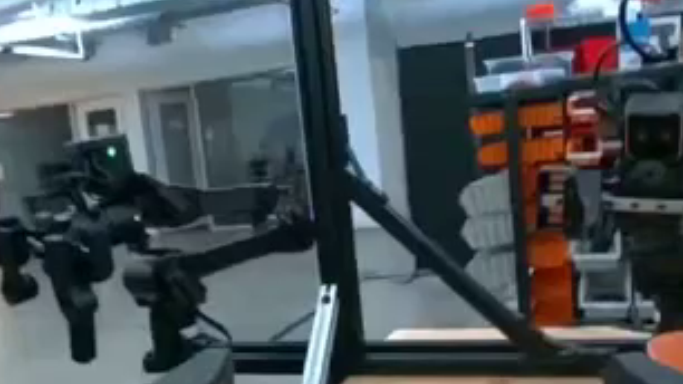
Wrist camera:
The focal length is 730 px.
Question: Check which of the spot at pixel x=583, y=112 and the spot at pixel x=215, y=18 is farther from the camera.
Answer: The spot at pixel x=215, y=18 is further.

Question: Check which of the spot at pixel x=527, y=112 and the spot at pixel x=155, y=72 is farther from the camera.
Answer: The spot at pixel x=155, y=72 is further.

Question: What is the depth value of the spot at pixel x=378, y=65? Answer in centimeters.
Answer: Around 499 centimeters.

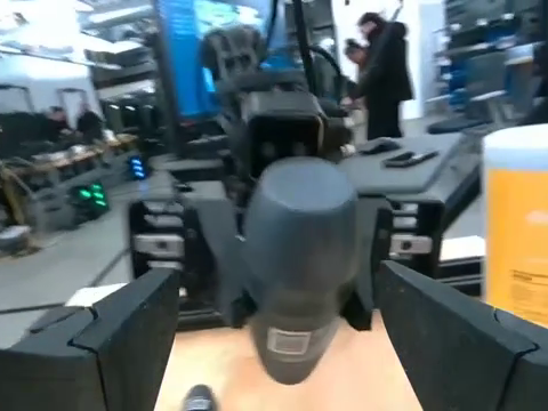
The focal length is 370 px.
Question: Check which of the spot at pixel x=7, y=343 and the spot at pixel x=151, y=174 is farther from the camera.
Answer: The spot at pixel x=151, y=174 is further.

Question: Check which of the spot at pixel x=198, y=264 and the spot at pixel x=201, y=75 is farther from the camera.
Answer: The spot at pixel x=201, y=75 is further.

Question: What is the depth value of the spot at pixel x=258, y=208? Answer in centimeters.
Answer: Around 13 centimeters.

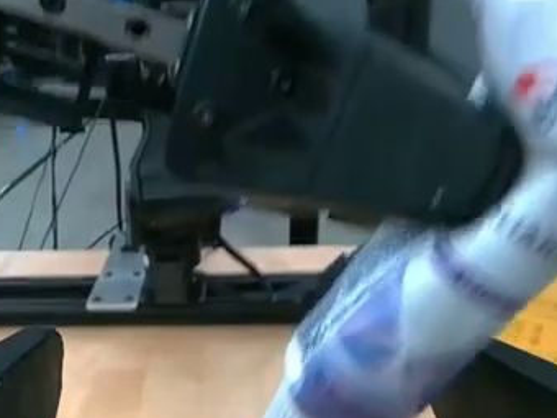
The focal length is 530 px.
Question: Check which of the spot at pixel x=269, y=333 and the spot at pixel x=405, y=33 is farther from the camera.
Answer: The spot at pixel x=269, y=333 is further.

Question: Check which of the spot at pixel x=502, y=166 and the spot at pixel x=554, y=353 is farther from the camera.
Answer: The spot at pixel x=554, y=353 is further.

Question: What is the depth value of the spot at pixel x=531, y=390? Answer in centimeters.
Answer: Around 8 centimeters.

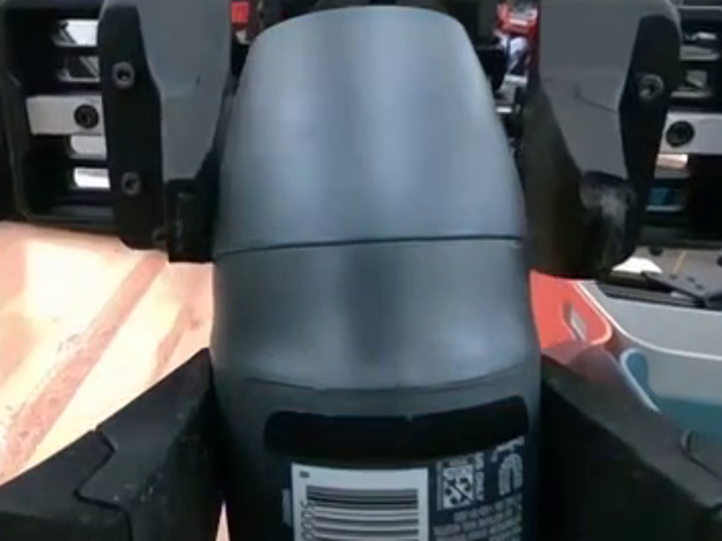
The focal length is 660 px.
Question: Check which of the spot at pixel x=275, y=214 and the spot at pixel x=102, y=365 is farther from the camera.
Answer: The spot at pixel x=102, y=365 is further.

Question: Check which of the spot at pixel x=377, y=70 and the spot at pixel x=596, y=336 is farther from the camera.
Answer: The spot at pixel x=596, y=336 is further.

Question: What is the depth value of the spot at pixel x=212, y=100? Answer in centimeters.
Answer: Around 12 centimeters.

